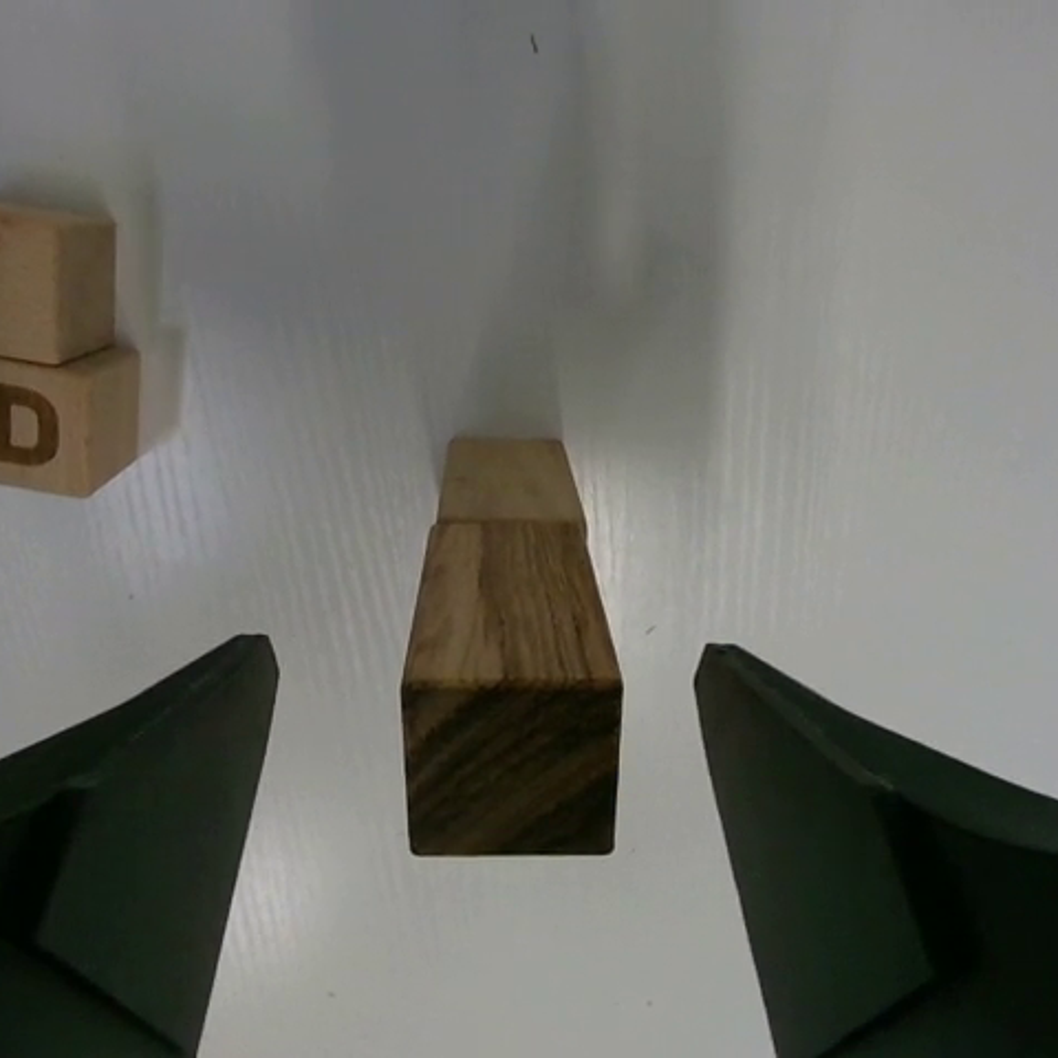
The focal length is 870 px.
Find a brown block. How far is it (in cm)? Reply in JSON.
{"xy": [510, 693], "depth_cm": 11.3}
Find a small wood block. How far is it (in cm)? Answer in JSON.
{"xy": [494, 479], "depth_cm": 19.1}
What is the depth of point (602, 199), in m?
0.200
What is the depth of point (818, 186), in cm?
19.9
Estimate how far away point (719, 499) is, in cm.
22.8
